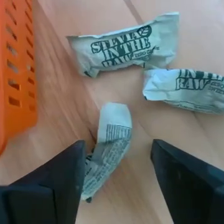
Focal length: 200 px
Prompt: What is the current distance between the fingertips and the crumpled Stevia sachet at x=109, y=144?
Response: 1.0 cm.

